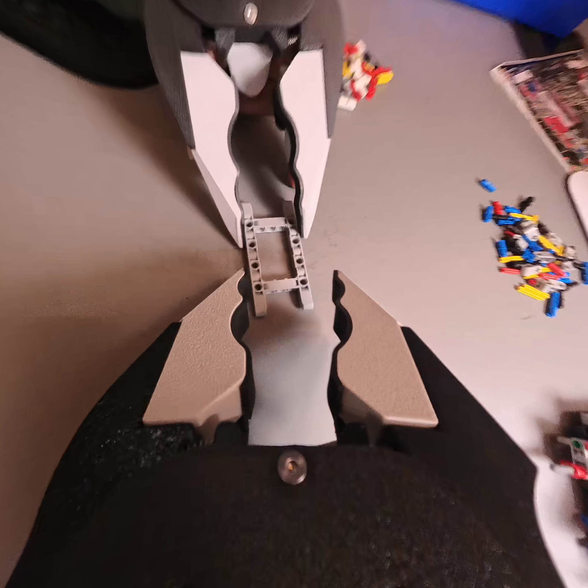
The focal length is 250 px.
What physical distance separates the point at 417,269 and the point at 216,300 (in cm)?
17.0

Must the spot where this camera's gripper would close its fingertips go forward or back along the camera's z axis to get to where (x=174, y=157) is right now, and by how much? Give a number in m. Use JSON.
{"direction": "forward", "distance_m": 0.039}

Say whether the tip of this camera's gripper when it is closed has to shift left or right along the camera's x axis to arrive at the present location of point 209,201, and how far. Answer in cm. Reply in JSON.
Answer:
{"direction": "left", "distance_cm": 6.5}

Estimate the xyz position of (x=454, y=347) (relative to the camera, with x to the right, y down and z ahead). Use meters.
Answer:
(0.124, 0.042, 0.191)

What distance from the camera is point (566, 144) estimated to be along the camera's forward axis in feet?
0.950

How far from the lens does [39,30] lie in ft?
0.589

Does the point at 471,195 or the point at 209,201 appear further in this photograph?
the point at 471,195

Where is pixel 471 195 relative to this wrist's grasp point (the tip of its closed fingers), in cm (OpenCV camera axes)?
(17.3, -8.1, 8.7)

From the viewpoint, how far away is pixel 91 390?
5.56 inches

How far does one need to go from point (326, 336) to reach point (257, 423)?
71mm

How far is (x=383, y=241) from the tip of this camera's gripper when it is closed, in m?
0.097

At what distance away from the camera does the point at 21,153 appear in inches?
6.70

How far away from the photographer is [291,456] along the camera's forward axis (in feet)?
0.170

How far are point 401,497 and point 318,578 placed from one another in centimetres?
1.9

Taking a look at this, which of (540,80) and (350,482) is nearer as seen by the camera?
(350,482)

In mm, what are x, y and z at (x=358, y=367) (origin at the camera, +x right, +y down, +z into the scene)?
(20, 22, 75)

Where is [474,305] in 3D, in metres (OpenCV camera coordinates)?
(0.150, 0.009, 0.206)

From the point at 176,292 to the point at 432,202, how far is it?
23.2 cm

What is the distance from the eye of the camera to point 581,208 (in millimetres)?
257

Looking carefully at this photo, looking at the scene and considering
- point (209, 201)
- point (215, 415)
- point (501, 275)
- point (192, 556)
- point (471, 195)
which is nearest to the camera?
point (192, 556)

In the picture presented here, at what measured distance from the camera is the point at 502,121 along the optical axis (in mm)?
280

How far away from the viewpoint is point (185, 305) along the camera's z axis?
0.164 m

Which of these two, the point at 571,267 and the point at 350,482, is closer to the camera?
the point at 350,482

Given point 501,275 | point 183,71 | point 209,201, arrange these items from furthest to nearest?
point 501,275 > point 209,201 > point 183,71

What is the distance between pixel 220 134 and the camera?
138 mm

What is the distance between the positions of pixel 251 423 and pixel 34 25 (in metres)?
0.320

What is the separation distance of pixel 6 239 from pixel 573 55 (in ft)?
2.221
